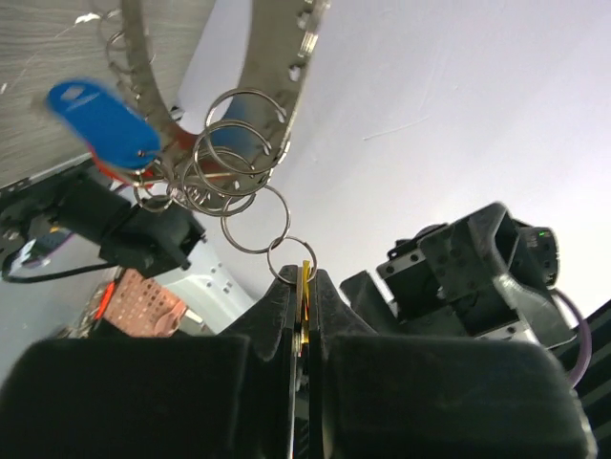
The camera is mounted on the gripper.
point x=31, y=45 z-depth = 10.4 inches.
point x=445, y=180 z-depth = 27.1 inches.
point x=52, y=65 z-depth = 11.6 inches.
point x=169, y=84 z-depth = 21.4 inches.
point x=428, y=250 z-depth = 10.4 inches.
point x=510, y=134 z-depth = 25.1 inches.
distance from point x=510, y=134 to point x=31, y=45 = 26.1 inches.
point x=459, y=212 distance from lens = 28.4 inches.
